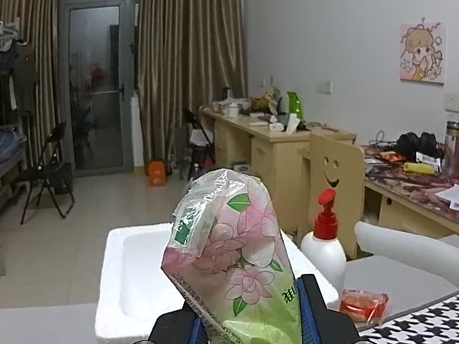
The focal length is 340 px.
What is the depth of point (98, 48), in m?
3.299
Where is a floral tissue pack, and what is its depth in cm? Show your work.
Pixel: (237, 281)
Opposite edges: (185, 300), (290, 262)
Span in the image = sqrt((290 - 185)^2 + (300 - 262)^2) = 112 px
Actual span ≈ 3.4 cm
Distance from the camera = focal length * actual span / span in the image = 340 * 3.4 / 112 = 10.3 cm
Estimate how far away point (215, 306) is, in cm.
10.0
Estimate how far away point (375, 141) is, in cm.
187.2
